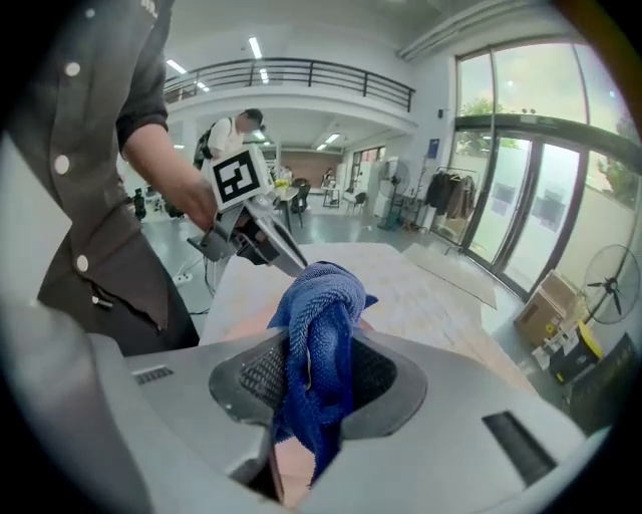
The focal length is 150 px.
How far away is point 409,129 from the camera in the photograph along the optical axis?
2736 mm

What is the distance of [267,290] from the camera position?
33.3cm

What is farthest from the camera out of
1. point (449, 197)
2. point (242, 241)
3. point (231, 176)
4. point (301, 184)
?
point (301, 184)

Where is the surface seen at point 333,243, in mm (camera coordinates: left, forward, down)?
(-50, 555, -38)

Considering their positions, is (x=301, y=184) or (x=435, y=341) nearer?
(x=435, y=341)

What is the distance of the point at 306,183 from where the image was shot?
3.449m

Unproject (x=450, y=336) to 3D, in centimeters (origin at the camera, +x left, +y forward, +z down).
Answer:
(-27.6, 23.7, 17.5)

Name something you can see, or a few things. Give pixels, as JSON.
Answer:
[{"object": "cloth", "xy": [316, 342]}]

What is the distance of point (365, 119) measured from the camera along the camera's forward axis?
267.3 centimetres

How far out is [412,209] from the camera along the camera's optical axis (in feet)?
10.203

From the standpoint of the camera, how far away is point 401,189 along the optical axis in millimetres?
3411

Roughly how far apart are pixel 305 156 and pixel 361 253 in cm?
567.9

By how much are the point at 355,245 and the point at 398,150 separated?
4437mm

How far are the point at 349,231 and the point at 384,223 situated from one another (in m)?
1.137

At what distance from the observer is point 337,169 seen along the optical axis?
513.5 centimetres

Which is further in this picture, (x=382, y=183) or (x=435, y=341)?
(x=382, y=183)

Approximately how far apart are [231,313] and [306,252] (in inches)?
11.34

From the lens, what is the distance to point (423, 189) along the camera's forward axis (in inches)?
111.07
